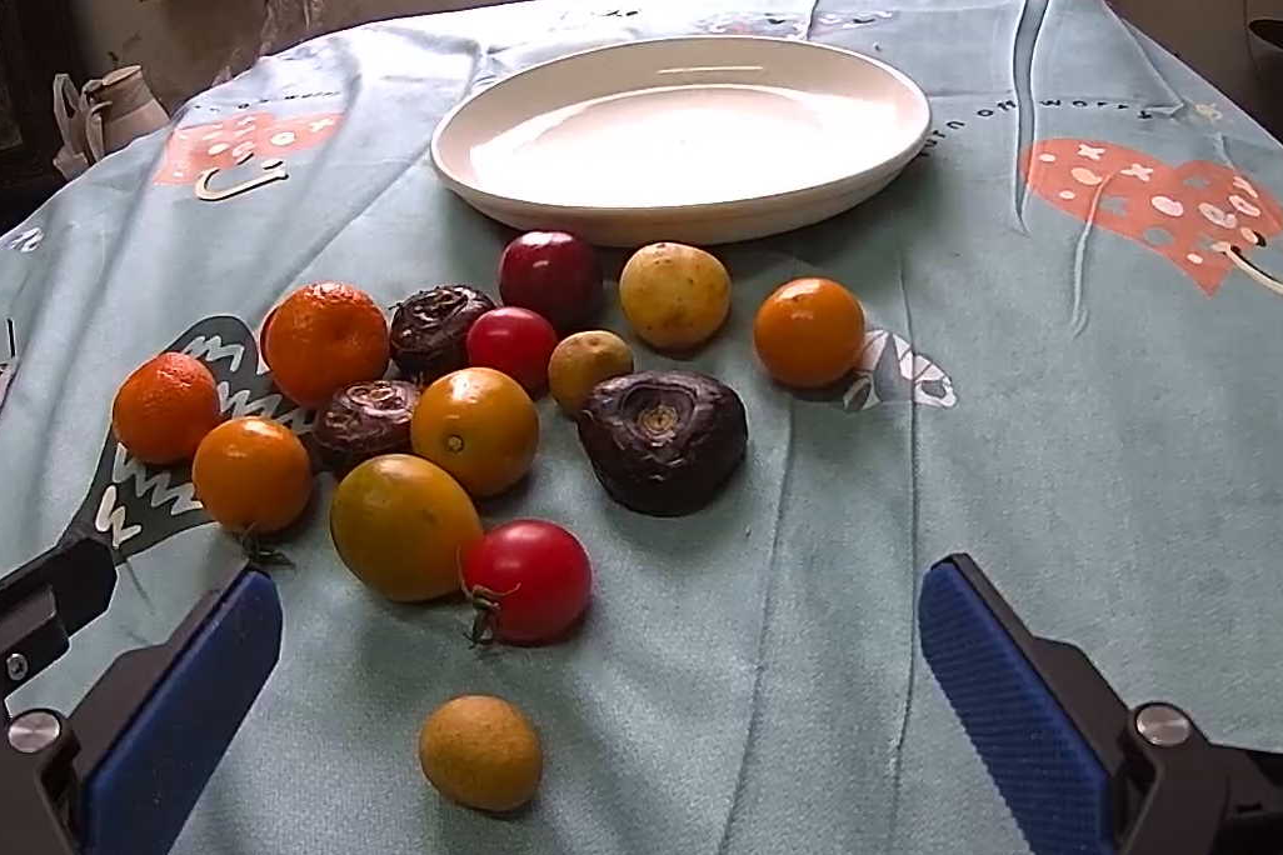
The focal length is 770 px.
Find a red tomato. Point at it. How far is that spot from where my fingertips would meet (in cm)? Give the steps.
Where the fingertips would meet: at (609, 557), depth ≈ 12.9 cm
Red tomato: at (525, 576), depth ≈ 17.6 cm
Forward = object depth - fingertip depth = 17.6 - 12.9 = 4.7 cm
Right of the fingertips ≈ -1.9 cm
Down from the fingertips ≈ 1.8 cm
Straight-line distance = √(forward² + right² + down²) = √(4.7² + (-1.9)² + 1.8²) = 5.4 cm
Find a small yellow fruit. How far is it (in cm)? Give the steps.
Location: (588, 356)
Edges: (550, 391), (619, 337)
Apparent size = √((619 - 550)² + (391 - 337)²) = 88 px
True size ≈ 2.8 cm
Distance = focal length · true size / apparent size = 770 · 2.8 / 88 = 24.5 cm
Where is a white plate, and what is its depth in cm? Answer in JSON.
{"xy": [713, 141], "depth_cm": 40.8}
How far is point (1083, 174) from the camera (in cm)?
31.6
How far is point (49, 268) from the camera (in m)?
0.406
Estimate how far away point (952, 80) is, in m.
0.428
